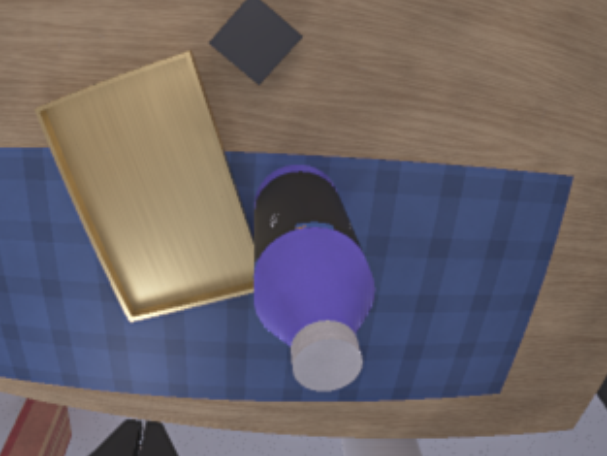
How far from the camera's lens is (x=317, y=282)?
0.743 feet

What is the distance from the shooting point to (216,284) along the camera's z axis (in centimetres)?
38.5

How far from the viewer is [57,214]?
0.350 metres

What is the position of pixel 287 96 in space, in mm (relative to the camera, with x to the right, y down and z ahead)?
(-10, -91, 331)

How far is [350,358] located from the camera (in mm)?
203

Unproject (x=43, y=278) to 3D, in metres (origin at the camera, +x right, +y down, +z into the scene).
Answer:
(-0.219, 0.044, 0.373)

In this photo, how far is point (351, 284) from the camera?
233 mm

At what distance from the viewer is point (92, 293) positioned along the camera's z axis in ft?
1.257

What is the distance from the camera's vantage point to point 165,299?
388 millimetres

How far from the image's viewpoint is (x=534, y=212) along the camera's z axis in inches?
15.26
